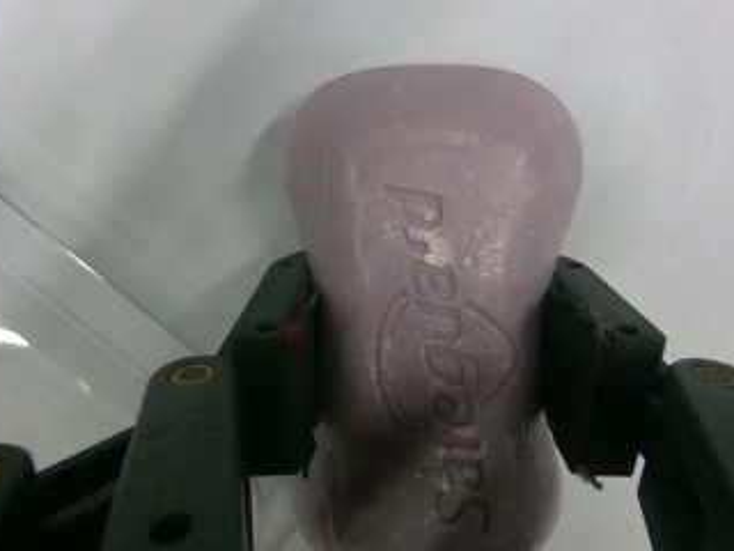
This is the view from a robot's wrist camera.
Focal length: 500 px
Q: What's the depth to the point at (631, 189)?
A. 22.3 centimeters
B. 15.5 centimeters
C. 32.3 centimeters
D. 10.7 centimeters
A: D. 10.7 centimeters
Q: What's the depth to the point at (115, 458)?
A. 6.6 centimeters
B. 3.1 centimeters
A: A. 6.6 centimeters
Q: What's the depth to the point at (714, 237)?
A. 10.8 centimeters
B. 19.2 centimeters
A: A. 10.8 centimeters
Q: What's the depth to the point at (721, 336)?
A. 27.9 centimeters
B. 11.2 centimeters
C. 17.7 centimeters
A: B. 11.2 centimeters
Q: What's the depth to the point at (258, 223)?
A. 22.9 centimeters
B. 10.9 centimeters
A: B. 10.9 centimeters
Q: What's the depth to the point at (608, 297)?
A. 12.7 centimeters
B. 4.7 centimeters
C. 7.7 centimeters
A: C. 7.7 centimeters
